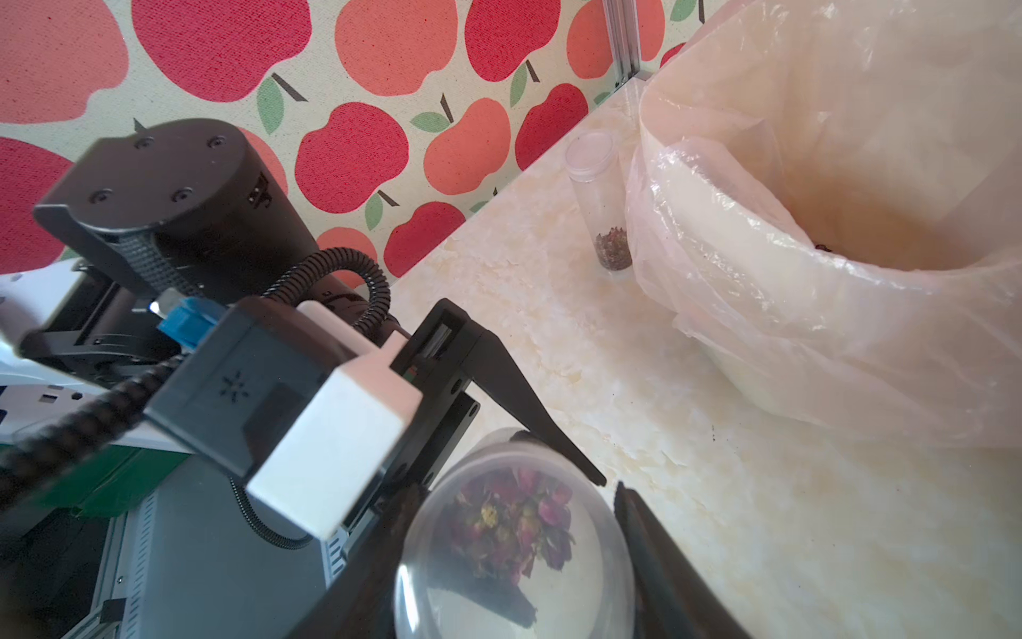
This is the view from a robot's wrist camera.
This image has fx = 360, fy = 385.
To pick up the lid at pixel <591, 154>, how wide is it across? Probably around 0.054 m.
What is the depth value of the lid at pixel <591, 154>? Estimated at 0.370 m.
